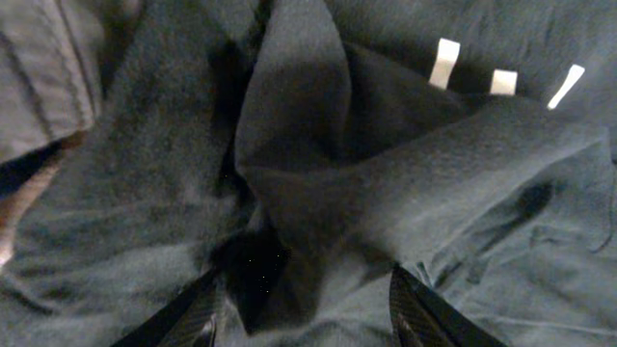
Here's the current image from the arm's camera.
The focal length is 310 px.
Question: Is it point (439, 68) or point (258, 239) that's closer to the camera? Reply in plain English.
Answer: It's point (258, 239).

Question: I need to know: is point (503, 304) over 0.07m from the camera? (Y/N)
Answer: Y.

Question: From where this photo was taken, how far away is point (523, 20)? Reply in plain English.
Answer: About 0.157m from the camera.

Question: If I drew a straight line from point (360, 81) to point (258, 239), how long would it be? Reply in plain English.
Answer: roughly 0.074m

